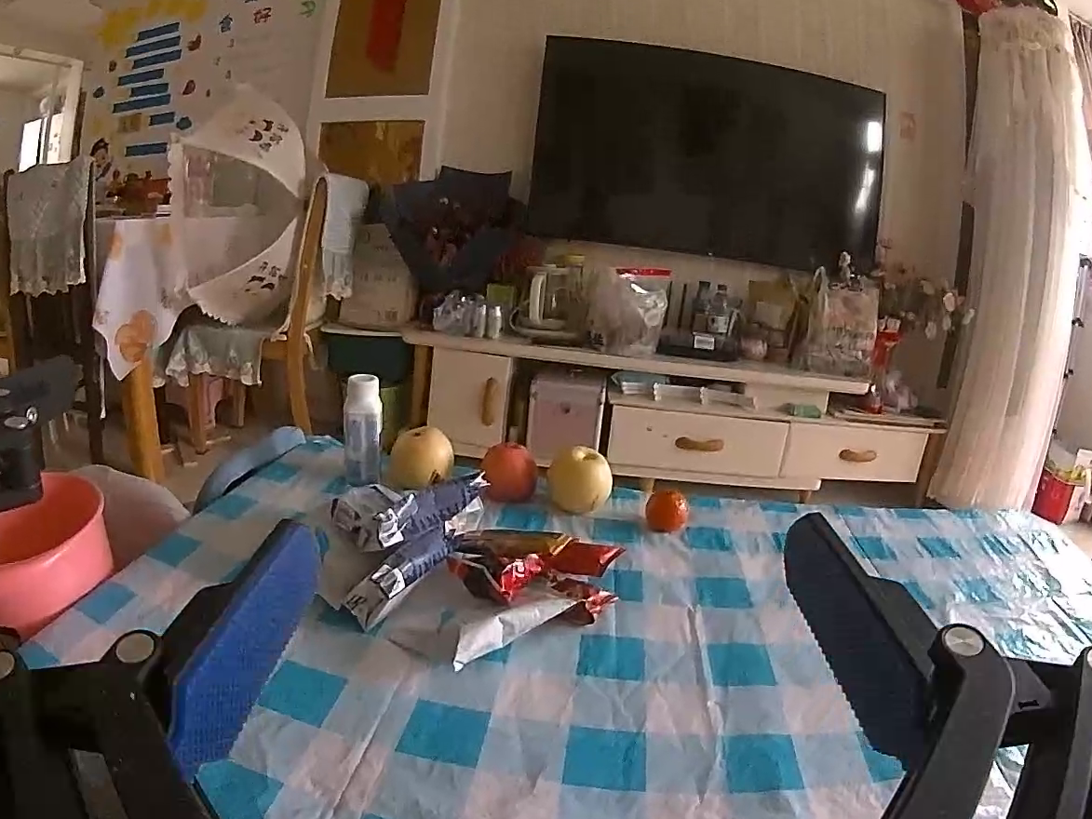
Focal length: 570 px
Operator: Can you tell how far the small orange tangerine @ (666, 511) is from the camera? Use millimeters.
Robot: 649 mm.
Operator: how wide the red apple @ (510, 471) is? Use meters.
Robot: 0.070 m.
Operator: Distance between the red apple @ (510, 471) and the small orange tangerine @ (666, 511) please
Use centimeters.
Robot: 19.2 cm.
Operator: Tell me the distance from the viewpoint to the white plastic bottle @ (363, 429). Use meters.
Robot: 0.681 m.
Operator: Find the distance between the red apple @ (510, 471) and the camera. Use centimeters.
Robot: 68.4 cm.
